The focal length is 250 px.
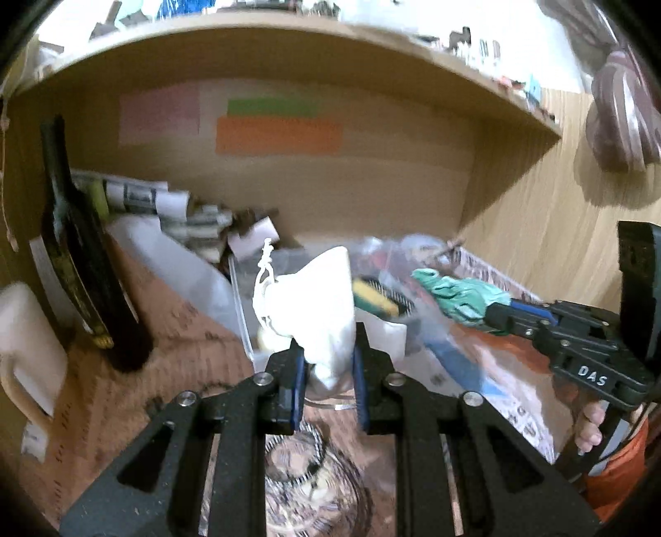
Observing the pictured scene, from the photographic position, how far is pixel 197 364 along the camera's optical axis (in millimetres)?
242

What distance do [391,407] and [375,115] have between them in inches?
17.27

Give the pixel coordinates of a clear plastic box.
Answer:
[243, 314]

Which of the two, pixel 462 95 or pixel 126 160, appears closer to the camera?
pixel 462 95

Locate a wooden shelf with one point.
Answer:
(289,45)

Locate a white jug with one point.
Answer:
[29,351]

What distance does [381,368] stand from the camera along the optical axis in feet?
0.294

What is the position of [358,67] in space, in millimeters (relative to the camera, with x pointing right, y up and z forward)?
(33, 234, 230)

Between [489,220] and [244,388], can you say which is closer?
[244,388]

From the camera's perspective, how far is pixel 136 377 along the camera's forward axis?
0.205m

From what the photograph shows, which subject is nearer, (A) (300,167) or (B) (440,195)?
(A) (300,167)

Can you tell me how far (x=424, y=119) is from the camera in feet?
1.317

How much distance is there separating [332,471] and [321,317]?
158 millimetres

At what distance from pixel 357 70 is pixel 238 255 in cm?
30.1

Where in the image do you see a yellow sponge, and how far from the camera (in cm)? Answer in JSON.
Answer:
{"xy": [374, 297], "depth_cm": 27.8}

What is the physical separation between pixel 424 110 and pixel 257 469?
52.6 centimetres

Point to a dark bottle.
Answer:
[82,264]

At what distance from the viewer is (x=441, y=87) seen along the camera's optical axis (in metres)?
0.248

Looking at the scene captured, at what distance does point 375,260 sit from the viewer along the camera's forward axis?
0.412 metres

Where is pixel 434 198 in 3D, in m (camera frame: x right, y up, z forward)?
(0.223, 0.146, 0.499)

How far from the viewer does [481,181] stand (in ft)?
1.516

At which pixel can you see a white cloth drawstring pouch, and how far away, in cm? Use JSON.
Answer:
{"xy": [314, 301], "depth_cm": 11.3}

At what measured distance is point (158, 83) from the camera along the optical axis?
231 millimetres
